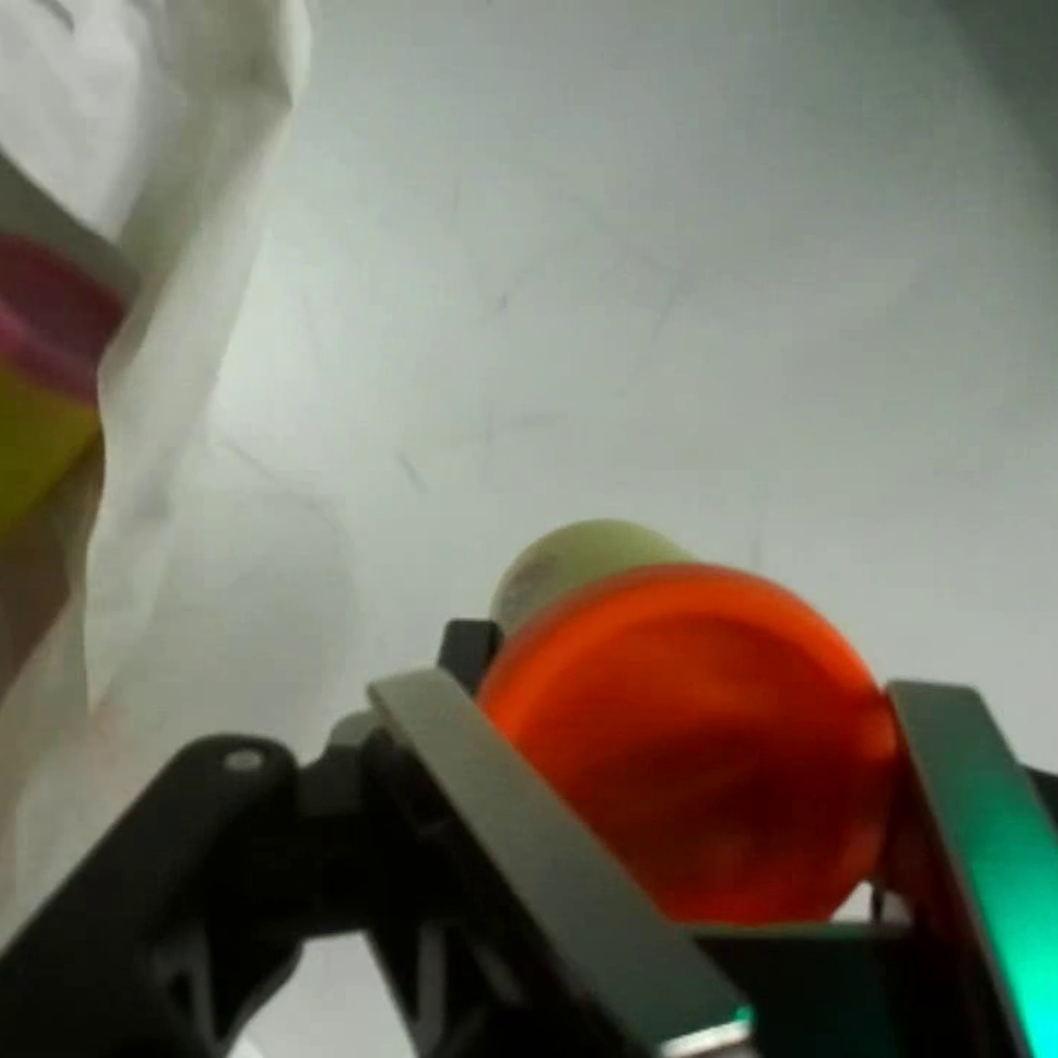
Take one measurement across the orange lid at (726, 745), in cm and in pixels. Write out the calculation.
Physical span ~ 4.9 cm
Edges: (583, 588), (855, 885)
Span in pixels = sqrt((855 - 583)**2 + (885 - 588)**2) = 403 px
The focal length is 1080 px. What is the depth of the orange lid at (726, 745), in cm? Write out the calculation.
Distance from the camera = focal length * physical span / span in pixels = 1080 * 4.9 / 403 = 13.1 cm
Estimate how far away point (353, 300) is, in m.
0.260
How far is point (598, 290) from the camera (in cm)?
24.3
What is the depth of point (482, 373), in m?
0.251
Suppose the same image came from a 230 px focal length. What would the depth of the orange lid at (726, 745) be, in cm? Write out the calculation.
Distance from the camera = focal length * physical span / span in pixels = 230 * 4.9 / 403 = 2.8 cm
